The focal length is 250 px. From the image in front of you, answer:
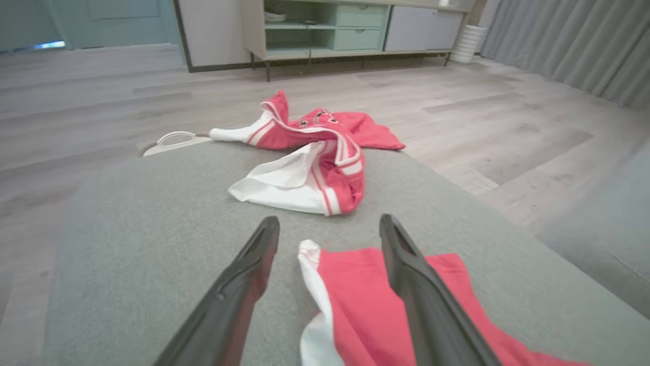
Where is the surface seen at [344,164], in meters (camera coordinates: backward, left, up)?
(-0.269, -0.020, 0.042)

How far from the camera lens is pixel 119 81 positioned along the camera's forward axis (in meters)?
1.63

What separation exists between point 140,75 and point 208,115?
0.93 metres

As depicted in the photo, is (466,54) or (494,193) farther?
(466,54)

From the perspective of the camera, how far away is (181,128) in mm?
1185

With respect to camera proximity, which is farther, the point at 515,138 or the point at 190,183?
the point at 515,138

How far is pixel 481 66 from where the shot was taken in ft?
9.03

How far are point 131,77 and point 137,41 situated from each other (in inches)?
44.76

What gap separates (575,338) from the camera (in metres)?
0.19

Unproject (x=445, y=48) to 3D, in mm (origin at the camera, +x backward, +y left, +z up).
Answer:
(-2395, -1168, 1517)

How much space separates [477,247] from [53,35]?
3604 millimetres

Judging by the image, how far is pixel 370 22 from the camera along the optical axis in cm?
184.7

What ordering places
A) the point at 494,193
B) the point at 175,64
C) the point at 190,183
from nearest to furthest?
1. the point at 190,183
2. the point at 494,193
3. the point at 175,64

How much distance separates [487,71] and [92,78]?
11.490ft

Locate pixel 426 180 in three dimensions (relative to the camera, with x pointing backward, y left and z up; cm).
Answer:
(-36.4, -14.7, 3.4)

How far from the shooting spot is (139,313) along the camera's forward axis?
0.649 feet

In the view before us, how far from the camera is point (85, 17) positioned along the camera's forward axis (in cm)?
210.6

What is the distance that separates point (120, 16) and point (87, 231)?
3135 millimetres

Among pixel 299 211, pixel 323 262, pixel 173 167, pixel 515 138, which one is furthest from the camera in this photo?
pixel 515 138

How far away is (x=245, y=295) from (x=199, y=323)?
0.01 m

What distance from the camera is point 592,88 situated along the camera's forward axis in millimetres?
2404

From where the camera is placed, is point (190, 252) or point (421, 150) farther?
point (421, 150)

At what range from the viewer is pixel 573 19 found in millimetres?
2364
